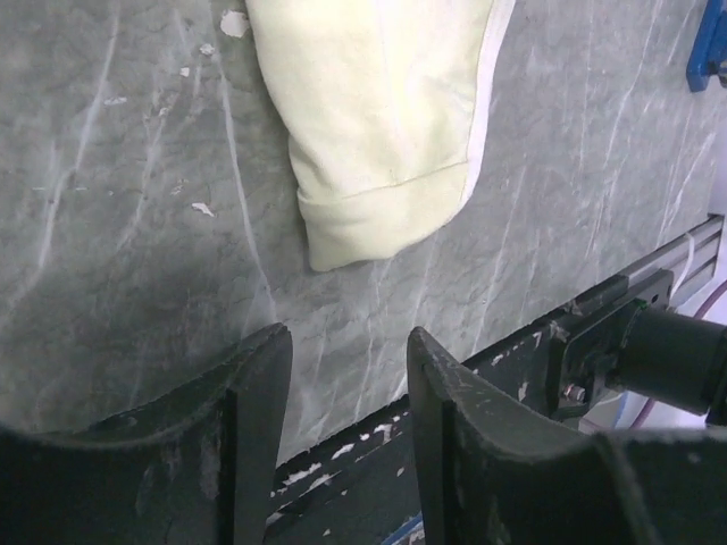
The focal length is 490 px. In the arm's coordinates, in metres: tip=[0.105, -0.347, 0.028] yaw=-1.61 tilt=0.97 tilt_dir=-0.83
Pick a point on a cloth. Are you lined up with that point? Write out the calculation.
Cloth: at (378, 65)
Spot straight below the gripper: (311, 319)
Gap right in the picture ≈ 0.013 m
Gap up in the picture ≈ 0.078 m
Picture right, in the arm's axes = (cos(yaw), sin(yaw)) = (cos(-1.61), sin(-1.61)) = (-0.039, -0.999)
Picture up, in the arm's axes = (-sin(yaw), cos(yaw)) = (0.999, -0.039)
Move = gap right · picture right + gap up · picture up = 0.013 · (-0.039, -0.999) + 0.078 · (0.999, -0.039) = (0.077, -0.016) m
Target = tip + move = (0.105, -0.347) + (0.077, -0.016) = (0.182, -0.363) m
Length of the move = √(0.077² + (-0.016)²) = 0.079 m
Lined up (within 0.02 m)? 0.079 ≥ 0.02, so no
